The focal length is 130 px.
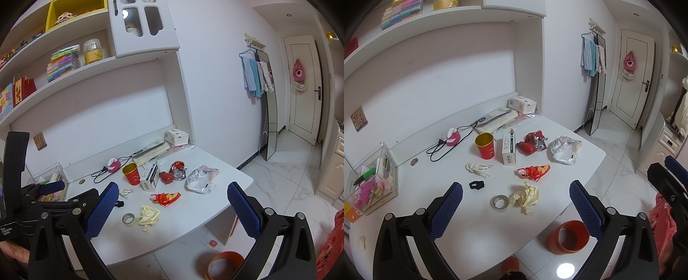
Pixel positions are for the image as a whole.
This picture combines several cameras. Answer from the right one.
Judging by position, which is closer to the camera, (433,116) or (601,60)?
(433,116)

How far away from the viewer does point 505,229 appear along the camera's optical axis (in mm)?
290

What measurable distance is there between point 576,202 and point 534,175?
0.989 feet

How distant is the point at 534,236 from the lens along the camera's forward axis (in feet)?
0.90

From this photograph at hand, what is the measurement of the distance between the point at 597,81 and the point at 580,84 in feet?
0.95

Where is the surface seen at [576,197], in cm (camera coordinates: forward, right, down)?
(9.1, 4.9, 3.9)

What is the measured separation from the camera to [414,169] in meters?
0.44

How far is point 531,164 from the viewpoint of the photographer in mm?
450

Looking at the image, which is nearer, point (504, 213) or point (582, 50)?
point (504, 213)

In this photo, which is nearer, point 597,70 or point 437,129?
point 437,129

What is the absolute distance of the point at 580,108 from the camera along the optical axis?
147.2cm

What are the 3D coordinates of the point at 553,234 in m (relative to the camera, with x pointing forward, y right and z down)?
(0.680, 0.246, 0.542)

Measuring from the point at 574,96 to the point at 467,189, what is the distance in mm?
1334

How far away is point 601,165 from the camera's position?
1278 millimetres

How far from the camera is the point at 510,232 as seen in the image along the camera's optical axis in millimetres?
285

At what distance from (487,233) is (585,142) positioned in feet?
1.66

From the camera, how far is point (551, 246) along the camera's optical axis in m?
0.68
